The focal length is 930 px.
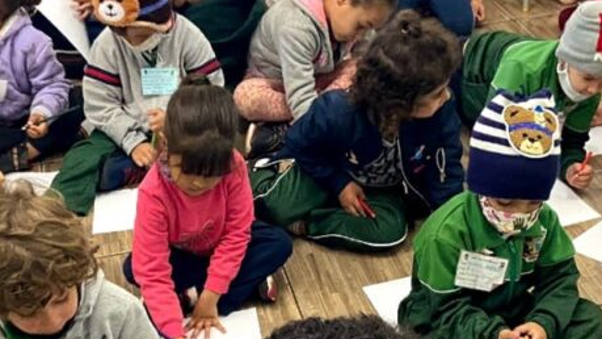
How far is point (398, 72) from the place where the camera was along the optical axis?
2.37m

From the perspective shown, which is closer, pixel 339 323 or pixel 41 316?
pixel 339 323

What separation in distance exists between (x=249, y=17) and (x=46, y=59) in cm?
70

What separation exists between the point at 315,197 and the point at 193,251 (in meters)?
0.44

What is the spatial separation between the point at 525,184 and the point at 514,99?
19 centimetres

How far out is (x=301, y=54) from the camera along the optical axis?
9.86ft

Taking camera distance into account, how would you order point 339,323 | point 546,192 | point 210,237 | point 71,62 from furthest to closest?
point 71,62 → point 210,237 → point 546,192 → point 339,323

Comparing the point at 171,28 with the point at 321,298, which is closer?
the point at 321,298

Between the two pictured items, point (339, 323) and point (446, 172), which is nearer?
point (339, 323)

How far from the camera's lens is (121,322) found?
172 cm

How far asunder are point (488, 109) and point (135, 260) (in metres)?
0.90

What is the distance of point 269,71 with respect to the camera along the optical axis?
3.26m

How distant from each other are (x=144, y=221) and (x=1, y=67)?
116cm

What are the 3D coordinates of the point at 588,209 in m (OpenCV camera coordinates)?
(0.86, 0.12, 2.76)

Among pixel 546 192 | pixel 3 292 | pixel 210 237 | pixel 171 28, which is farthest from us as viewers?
pixel 171 28

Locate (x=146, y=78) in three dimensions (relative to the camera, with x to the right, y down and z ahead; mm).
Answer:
(-477, -279, 2945)

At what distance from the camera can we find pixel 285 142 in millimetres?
2797

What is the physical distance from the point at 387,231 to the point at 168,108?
80 centimetres

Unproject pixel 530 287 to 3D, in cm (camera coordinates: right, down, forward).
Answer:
(53, 27, 213)

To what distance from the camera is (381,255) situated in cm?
264

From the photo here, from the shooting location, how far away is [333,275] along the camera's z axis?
256 centimetres

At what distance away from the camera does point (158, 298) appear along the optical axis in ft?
7.26

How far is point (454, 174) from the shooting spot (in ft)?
8.80
